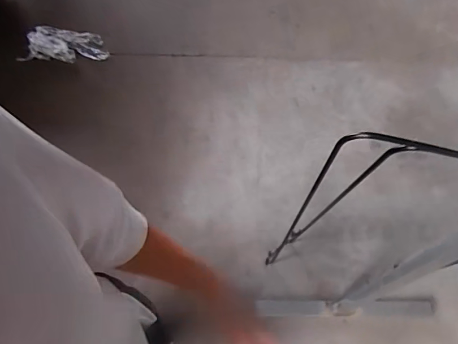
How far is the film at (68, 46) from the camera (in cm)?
177.9
